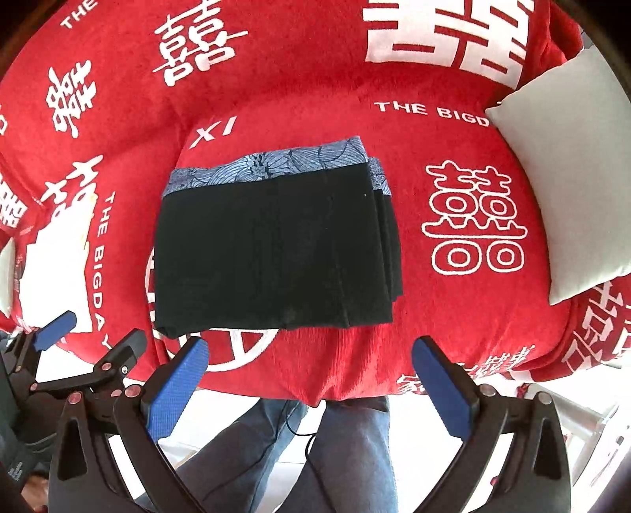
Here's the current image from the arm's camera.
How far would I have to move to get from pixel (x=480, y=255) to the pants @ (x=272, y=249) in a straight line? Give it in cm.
It comes to 26.4 cm.

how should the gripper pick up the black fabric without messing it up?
Pinch all the layers together at an edge and lift slowly so it doesn't unfold.

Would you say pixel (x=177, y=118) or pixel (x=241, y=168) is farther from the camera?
My answer is pixel (x=177, y=118).

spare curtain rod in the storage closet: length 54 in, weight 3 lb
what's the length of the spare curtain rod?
The spare curtain rod is 54 in long.

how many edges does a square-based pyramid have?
8 edges

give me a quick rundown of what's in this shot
A folded black cloth with a patterned blue-grey band sits on a red cover with white Chinese characters, with pale cushions at the sides, dark robot grippers in front and someone's jeans-clad legs below.

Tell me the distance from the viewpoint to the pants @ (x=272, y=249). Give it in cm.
The pants @ (x=272, y=249) sits about 22.8 cm away.

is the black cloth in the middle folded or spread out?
It's folded into a rough rectangle.

